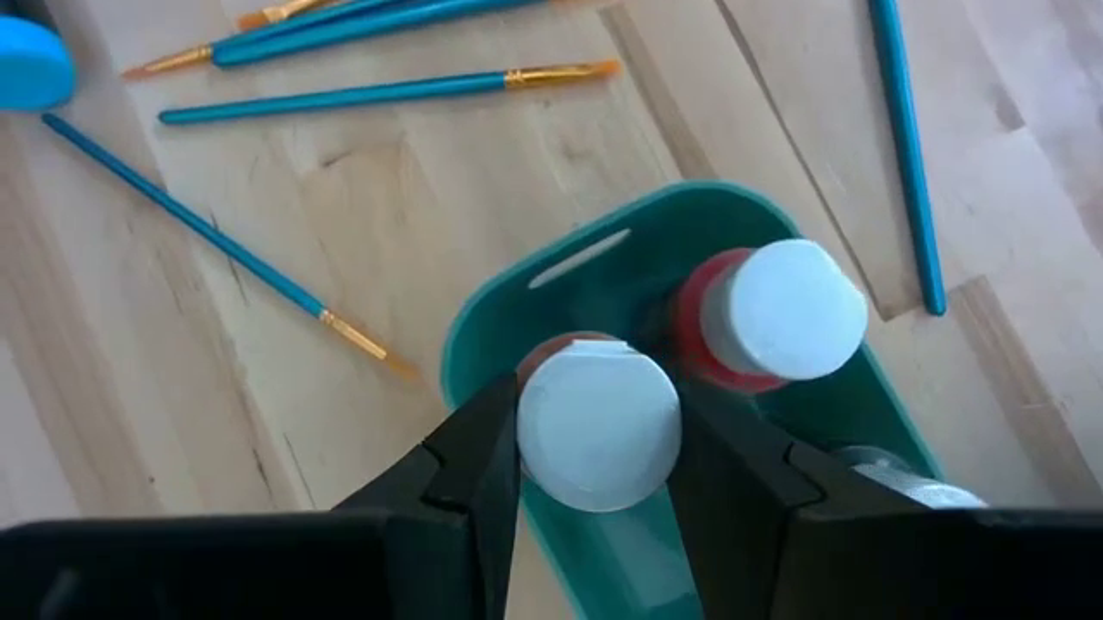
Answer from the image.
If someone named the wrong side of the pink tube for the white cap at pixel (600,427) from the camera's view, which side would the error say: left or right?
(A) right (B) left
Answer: (A) right
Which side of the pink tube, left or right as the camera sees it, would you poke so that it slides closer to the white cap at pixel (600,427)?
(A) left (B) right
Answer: (B) right
